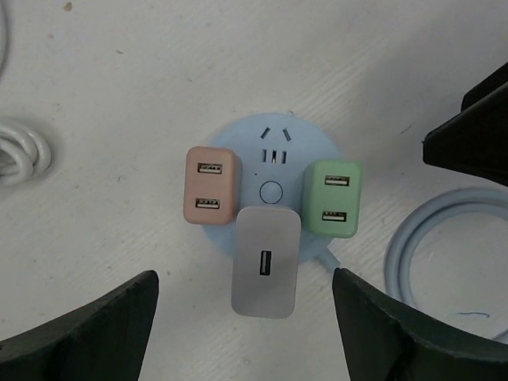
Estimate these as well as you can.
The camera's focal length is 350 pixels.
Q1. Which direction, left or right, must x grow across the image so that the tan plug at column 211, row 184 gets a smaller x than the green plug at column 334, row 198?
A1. right

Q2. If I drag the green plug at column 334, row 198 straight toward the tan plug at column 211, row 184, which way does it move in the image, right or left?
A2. left

